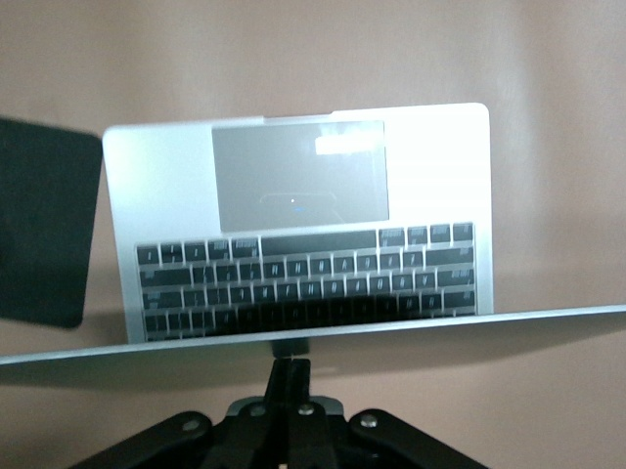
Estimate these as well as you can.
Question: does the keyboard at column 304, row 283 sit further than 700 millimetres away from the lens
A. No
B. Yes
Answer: A

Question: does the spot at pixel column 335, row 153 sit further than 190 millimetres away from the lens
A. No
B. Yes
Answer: B

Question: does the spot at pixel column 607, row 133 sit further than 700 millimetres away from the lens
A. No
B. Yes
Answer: A

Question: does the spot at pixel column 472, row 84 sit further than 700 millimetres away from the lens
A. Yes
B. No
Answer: B

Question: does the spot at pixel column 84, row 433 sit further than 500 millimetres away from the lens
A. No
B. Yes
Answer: A

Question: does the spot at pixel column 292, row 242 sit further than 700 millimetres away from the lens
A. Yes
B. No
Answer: B

